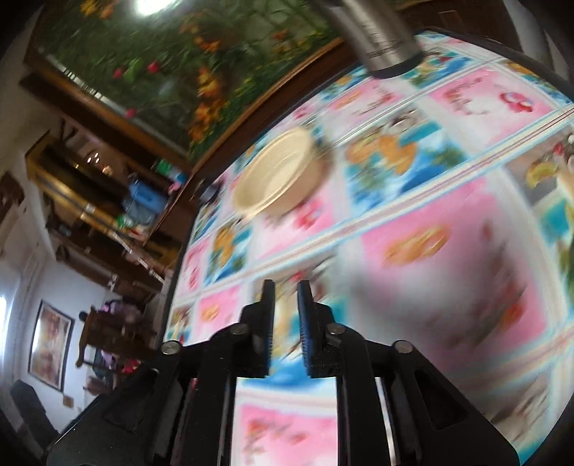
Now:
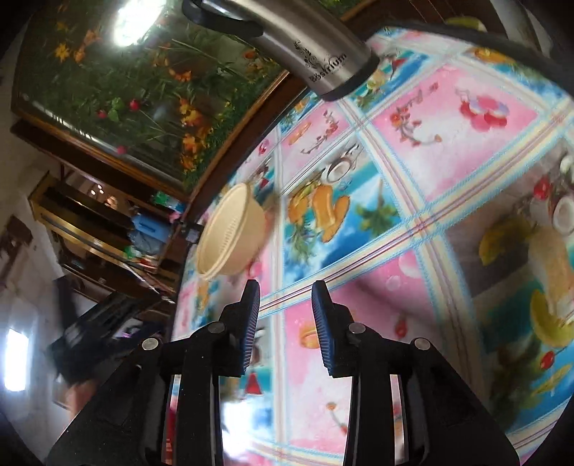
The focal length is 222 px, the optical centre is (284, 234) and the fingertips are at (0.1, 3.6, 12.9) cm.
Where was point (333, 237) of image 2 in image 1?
[407, 170]
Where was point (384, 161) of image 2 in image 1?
[444, 121]
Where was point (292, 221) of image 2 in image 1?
[355, 163]
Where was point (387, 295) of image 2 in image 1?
[469, 208]
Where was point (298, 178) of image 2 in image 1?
[353, 132]
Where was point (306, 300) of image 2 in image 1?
[389, 221]
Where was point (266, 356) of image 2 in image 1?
[337, 286]
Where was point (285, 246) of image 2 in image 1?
[350, 182]
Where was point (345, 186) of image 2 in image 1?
[410, 136]
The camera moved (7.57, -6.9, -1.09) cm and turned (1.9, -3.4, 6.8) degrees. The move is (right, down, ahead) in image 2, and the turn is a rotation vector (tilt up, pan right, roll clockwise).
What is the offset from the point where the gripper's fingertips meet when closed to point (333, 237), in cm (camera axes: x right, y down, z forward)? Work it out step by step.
In image 1: (407, 170)
Lens distortion: too large to triangulate
Estimated depth ≈ 18.2 cm
Right of the camera = (x − centre x) × depth ÷ focal length = (333 − 284) × 18.2 ÷ 222 = 4.0 cm
Down from the camera = (y − centre y) × depth ÷ focal length = (237 − 234) × 18.2 ÷ 222 = 0.2 cm
Offset = (right, down, depth) − fingertips = (4.0, 0.2, 18.2) − (0.1, 3.6, 12.9) = (3.9, -3.4, 5.3) cm
If I closed now, would that point be between the fingertips? no
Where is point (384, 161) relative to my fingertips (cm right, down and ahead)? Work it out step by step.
In image 1: (444, 121)
Lens distortion: too large to triangulate
Estimated depth ≈ 16.5 cm
Right of the camera ≈ 8.4 cm
Down from the camera ≈ -6.2 cm
Offset = (right, down, depth) − fingertips = (8.4, -6.2, 16.5) − (0.1, 3.6, 12.9) = (8.3, -9.8, 3.6) cm
If I closed now, would that point be between the fingertips? no
